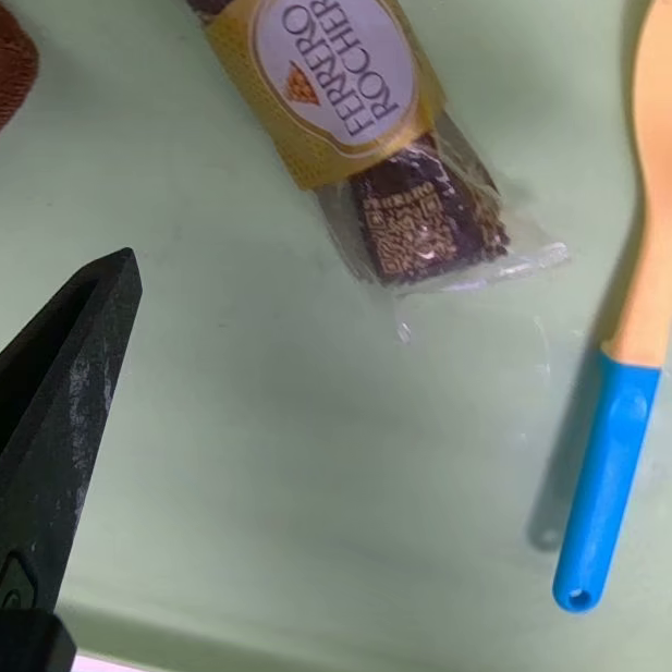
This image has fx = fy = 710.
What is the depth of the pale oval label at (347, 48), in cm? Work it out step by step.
Actual span ≈ 2.9 cm
Opposite edges: (281, 103), (391, 13)
Span in the image = √((391 − 281)² + (103 − 13)²) = 142 px
Depth = focal length × actual span / span in the image = 710 × 2.9 / 142 = 14.5 cm
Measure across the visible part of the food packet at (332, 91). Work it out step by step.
Actual span ≈ 3.7 cm
Opposite edges: (269, 132), (414, 38)
Span in the image = √((414 − 269)² + (132 − 38)²) = 173 px
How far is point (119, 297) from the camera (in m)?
0.108
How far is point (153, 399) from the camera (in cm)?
20.5
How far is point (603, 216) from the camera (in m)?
0.187
